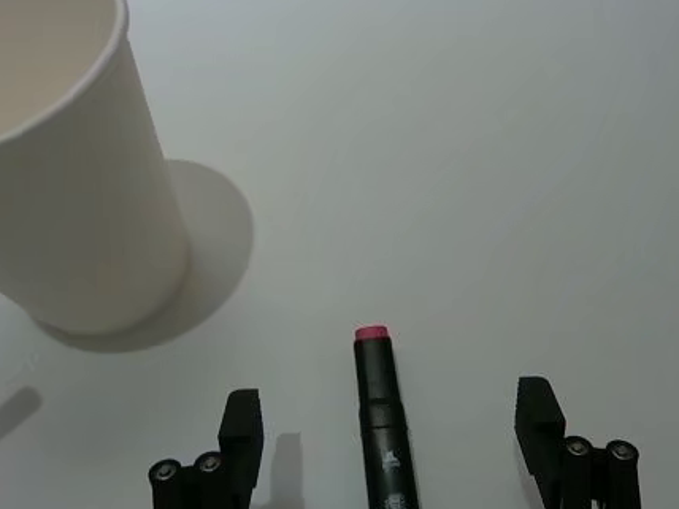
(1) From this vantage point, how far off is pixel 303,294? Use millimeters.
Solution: 242 millimeters from the camera.
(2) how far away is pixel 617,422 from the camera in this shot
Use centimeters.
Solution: Roughly 20.9 centimeters from the viewpoint.
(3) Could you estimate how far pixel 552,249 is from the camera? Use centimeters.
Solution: Looks like 24.5 centimeters.
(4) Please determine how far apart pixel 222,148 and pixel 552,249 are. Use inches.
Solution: Just about 5.9 inches.
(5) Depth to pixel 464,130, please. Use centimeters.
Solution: It's 27.9 centimeters away.
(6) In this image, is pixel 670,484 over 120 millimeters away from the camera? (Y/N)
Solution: Y.
